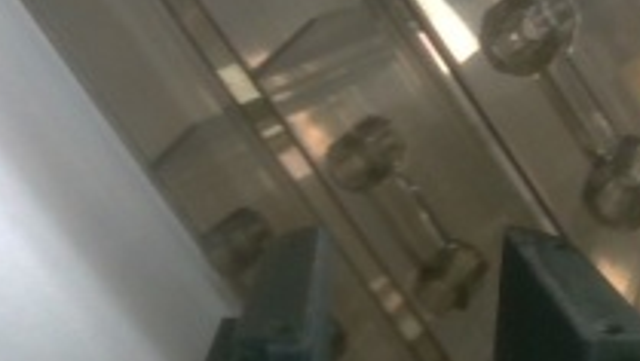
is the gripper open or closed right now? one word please open
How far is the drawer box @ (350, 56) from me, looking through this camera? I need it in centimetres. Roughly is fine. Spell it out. eleven centimetres
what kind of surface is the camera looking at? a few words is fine shiny, see-through panels with clear handles
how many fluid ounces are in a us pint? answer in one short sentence there are 16 us fluid ounces in a us pint.
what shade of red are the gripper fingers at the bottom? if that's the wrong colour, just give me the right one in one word black
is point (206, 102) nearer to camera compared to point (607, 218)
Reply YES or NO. NO
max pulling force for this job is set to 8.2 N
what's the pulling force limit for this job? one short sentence the pulling force limit is 8.2 N.
